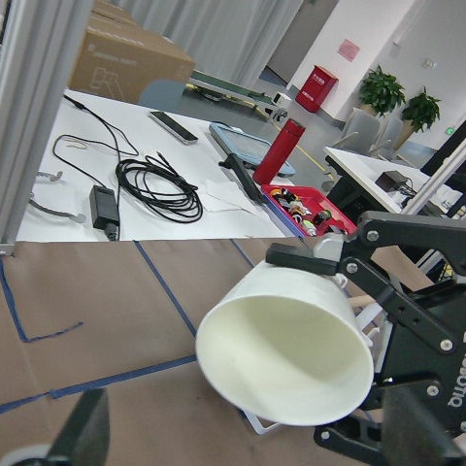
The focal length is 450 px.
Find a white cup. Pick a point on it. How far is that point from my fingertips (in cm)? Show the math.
Where the fingertips would meet: at (250, 396), depth ≈ 16.0 cm
White cup: at (283, 351), depth ≈ 30.9 cm
Forward = object depth − fingertip depth = 30.9 − 16.0 = 14.9 cm
Right of the fingertips ≈ 3.4 cm
Down from the fingertips ≈ 2.3 cm
Total distance = √(forward² + right² + down²) = √(14.9² + 3.4² + 2.3²) = 15.5 cm
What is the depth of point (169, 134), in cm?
138.7
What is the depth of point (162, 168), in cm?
116.2
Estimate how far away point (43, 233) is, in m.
0.787
